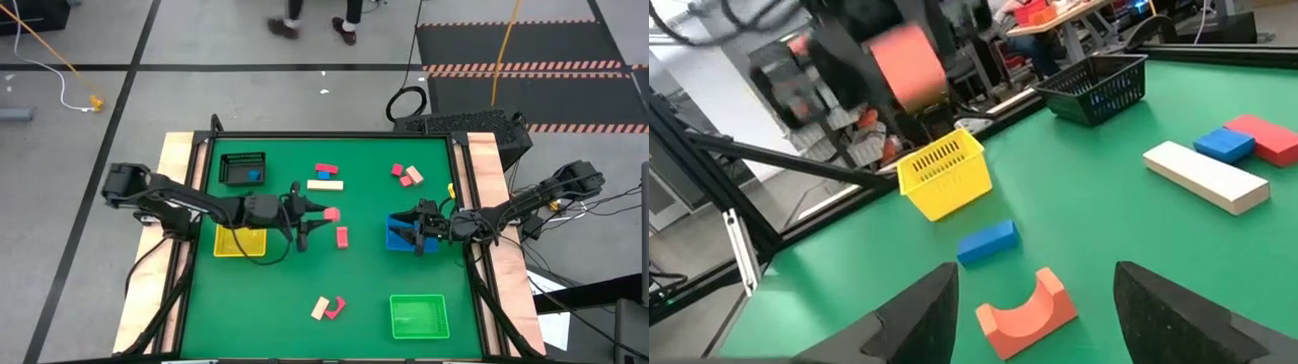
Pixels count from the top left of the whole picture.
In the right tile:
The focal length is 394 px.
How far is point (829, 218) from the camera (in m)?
0.689
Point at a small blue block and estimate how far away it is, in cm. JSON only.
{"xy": [985, 239], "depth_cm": 38.8}
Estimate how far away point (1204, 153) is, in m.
0.348
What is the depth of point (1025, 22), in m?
2.417
